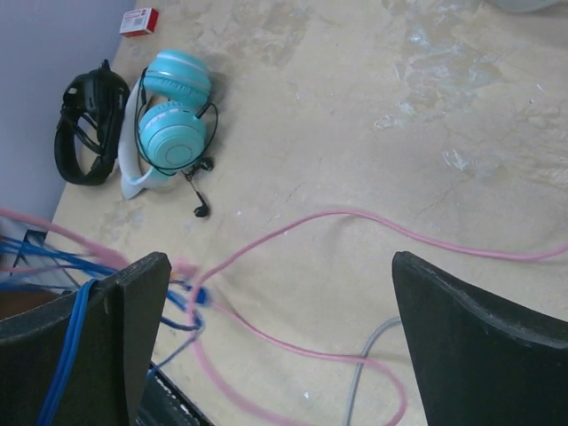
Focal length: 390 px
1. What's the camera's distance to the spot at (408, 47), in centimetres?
about 38.0 cm
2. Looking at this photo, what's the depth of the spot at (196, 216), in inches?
about 19.6 in
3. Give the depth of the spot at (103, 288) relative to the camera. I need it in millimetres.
about 102 mm
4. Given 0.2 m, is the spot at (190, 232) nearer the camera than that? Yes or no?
no
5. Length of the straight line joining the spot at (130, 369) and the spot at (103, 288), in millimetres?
about 27 mm
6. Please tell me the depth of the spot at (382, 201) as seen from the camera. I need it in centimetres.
about 36.6 cm
